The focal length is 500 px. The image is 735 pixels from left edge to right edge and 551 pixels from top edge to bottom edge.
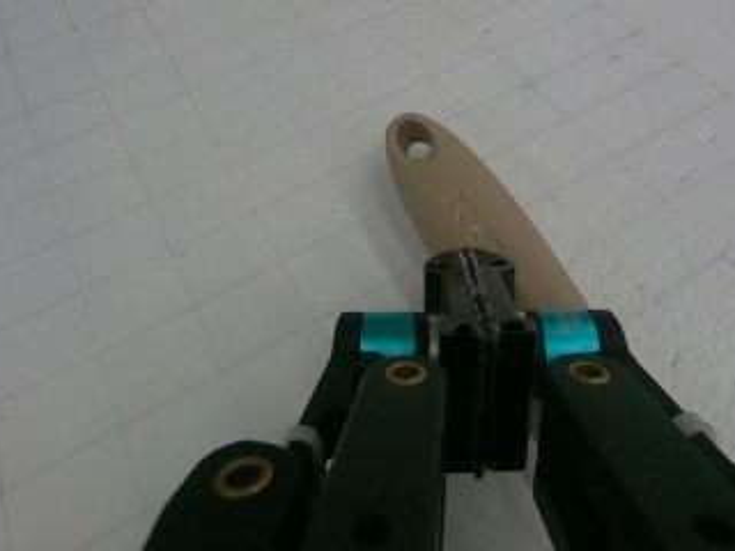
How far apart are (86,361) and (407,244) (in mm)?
81

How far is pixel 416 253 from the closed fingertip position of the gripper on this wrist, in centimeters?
2.2

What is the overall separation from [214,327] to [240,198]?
0.128ft

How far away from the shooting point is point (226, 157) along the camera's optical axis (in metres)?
0.151

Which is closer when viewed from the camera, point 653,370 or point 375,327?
point 375,327

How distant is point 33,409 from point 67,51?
134 mm

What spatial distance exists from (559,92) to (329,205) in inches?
3.22

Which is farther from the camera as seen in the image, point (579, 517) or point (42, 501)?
point (42, 501)

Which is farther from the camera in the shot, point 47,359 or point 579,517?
point 47,359

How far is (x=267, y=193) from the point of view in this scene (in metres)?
0.142

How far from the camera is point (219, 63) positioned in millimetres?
175

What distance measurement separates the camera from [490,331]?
0.074m

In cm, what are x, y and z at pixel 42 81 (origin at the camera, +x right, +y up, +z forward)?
(-10.9, 6.6, 17.8)

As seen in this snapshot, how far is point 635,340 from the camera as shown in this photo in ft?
0.356

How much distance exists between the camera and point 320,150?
0.149 metres

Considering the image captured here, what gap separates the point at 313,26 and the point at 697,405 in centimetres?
16.9

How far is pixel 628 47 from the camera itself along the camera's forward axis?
0.526 feet

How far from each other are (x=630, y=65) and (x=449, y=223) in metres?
0.105

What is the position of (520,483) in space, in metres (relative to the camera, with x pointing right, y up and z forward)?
(0.030, -0.041, 0.096)

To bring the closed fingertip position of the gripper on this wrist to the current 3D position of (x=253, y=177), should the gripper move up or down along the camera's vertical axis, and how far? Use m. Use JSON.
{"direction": "up", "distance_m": 0.036}

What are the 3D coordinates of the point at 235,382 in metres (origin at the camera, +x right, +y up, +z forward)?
(-0.029, -0.024, 0.114)

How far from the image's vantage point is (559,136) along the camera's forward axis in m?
0.143

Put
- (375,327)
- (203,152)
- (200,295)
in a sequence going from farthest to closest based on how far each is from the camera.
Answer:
1. (203,152)
2. (200,295)
3. (375,327)

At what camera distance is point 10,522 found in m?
0.104

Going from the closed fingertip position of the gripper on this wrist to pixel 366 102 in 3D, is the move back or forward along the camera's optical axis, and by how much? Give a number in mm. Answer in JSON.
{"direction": "forward", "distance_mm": 47}

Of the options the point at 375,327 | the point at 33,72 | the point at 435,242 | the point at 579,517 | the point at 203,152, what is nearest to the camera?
the point at 579,517

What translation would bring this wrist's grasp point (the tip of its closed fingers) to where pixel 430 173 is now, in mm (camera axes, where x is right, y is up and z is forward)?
(-5, 31, 1)
